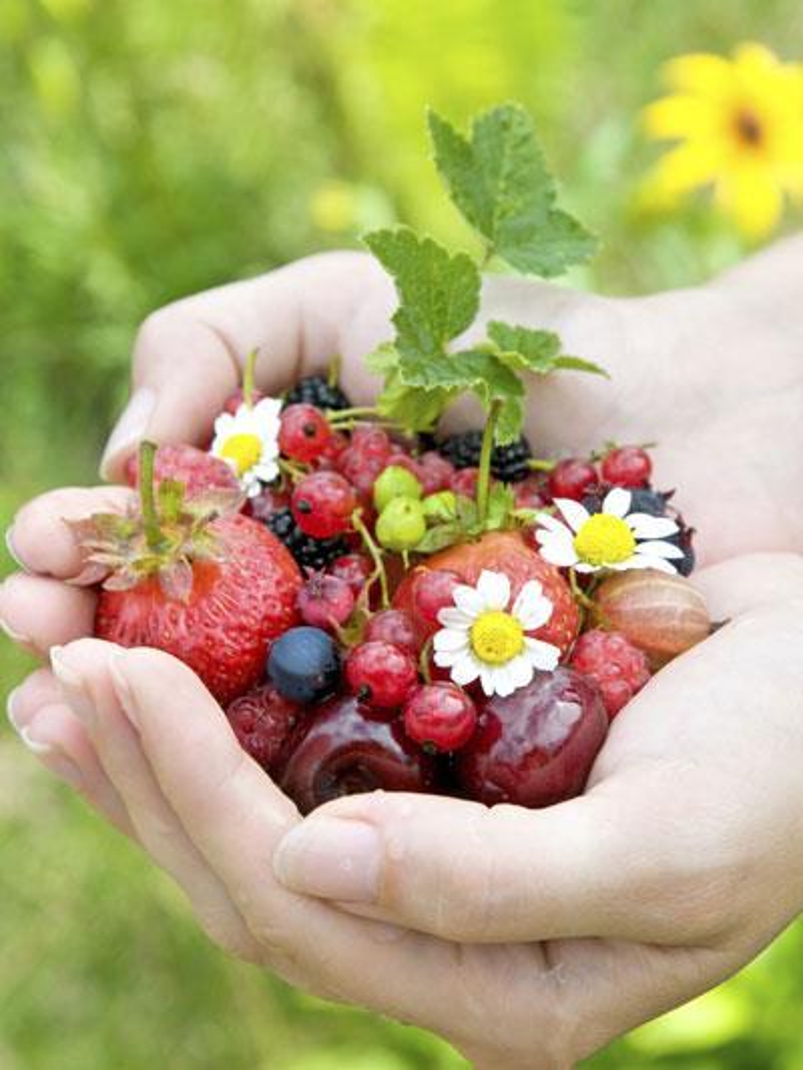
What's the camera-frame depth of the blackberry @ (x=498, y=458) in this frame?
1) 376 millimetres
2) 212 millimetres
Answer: 1)
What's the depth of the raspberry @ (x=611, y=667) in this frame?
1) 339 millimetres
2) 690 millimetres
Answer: 1)
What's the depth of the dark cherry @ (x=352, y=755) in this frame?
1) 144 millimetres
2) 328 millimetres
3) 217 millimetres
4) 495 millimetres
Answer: 2)
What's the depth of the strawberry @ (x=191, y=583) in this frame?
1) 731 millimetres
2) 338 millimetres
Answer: 2)
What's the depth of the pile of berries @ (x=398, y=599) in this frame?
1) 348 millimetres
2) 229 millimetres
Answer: 1)
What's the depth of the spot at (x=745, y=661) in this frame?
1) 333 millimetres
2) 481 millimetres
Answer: 1)
